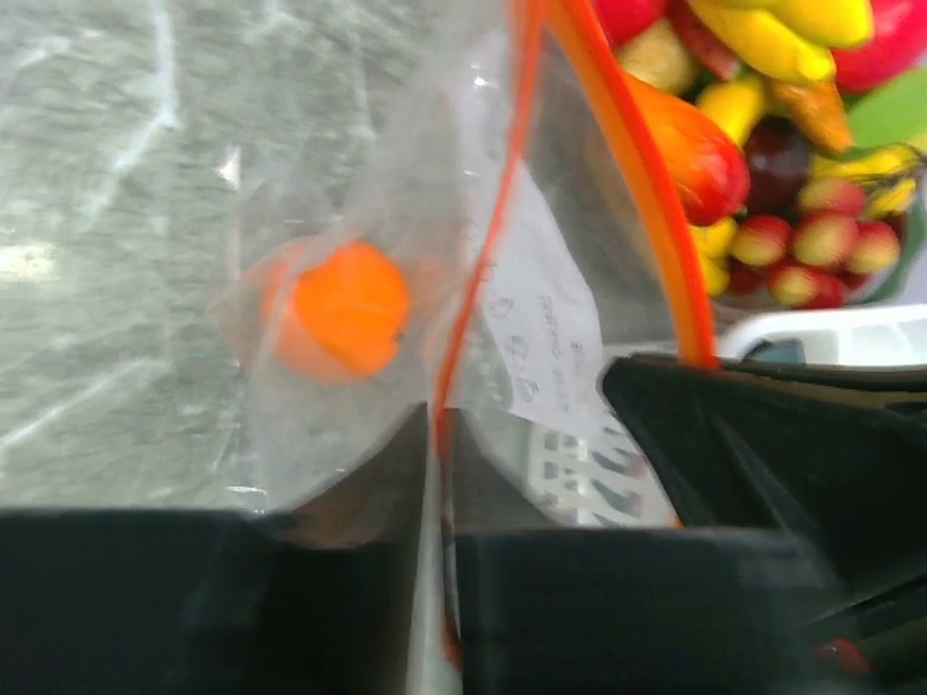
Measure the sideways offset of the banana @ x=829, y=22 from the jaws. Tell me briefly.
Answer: Around 20cm right.
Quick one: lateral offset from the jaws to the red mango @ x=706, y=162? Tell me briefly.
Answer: Close to 14cm right.
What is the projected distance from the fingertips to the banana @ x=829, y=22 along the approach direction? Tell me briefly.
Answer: Roughly 25cm.
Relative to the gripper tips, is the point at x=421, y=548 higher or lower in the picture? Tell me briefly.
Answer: In the picture, the point at x=421, y=548 appears lower than the gripper tips.
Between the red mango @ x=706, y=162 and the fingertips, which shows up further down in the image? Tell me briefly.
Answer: The fingertips are further down in the image.
